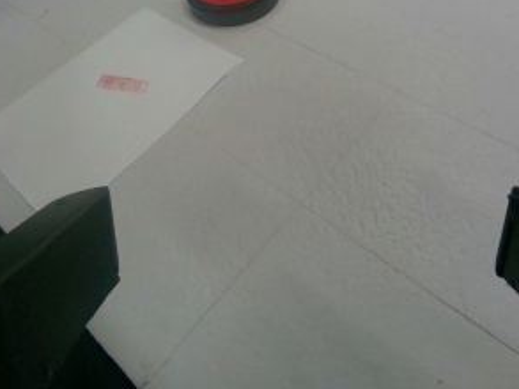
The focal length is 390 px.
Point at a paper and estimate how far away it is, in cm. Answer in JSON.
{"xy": [73, 131], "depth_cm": 23.4}
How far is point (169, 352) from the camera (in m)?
0.165
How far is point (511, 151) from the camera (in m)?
0.196
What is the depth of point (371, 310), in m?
0.165
